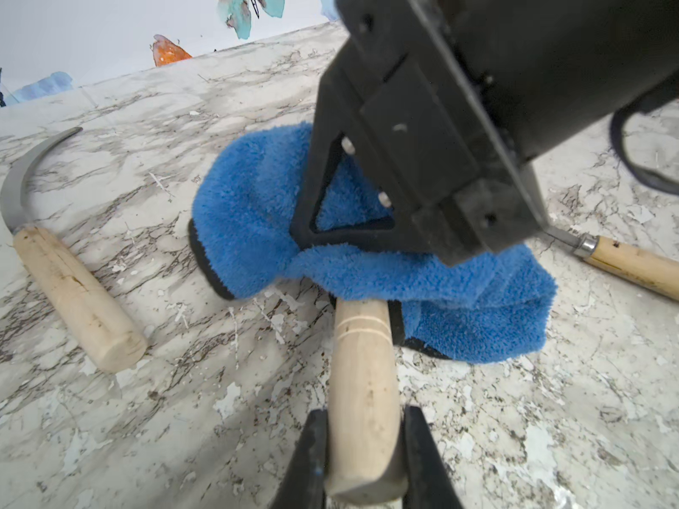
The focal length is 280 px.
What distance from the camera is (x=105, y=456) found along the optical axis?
14.3 cm

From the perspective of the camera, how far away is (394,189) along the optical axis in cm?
8.7

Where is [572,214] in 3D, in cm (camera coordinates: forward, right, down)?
(24.0, 20.5, -3.3)

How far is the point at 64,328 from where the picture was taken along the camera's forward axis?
0.600ft

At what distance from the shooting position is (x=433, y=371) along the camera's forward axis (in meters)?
0.163

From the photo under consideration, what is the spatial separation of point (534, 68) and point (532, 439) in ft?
0.536

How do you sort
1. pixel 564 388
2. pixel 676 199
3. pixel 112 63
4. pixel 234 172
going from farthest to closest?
pixel 112 63 > pixel 676 199 > pixel 564 388 > pixel 234 172

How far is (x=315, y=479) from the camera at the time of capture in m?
0.062

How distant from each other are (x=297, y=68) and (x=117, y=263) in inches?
13.54

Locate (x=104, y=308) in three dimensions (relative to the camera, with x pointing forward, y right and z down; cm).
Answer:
(17.1, -13.4, 2.9)

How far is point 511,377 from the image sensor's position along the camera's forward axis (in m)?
0.161

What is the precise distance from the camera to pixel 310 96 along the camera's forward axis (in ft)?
1.190

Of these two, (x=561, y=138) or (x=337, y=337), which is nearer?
(x=561, y=138)

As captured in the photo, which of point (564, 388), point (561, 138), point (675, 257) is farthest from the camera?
point (675, 257)

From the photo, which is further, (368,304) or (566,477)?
(566,477)

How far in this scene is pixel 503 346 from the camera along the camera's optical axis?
14.4 centimetres

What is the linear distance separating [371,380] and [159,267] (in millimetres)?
187

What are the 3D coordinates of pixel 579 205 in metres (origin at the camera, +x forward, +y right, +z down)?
(0.247, 0.218, -0.042)

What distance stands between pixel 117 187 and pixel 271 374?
0.716ft

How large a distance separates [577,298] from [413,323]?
0.136 meters

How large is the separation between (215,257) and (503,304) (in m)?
0.135

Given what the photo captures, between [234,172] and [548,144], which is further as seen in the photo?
[234,172]

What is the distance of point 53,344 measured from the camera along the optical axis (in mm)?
177
